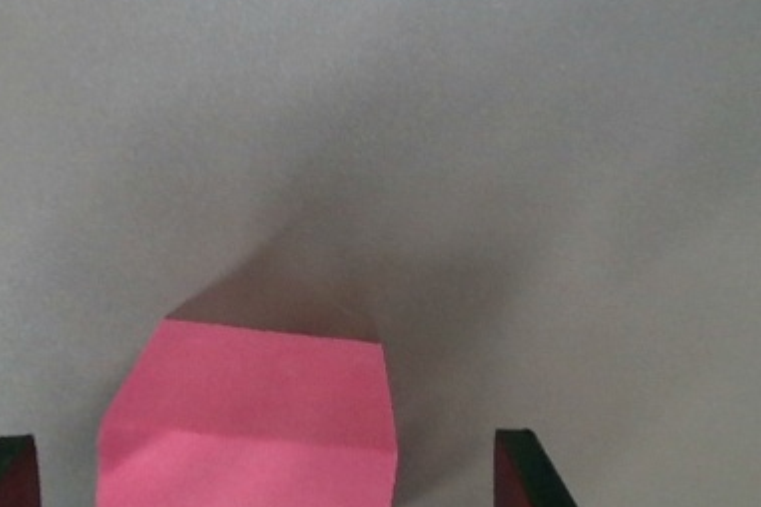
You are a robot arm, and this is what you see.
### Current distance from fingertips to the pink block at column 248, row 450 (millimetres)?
9

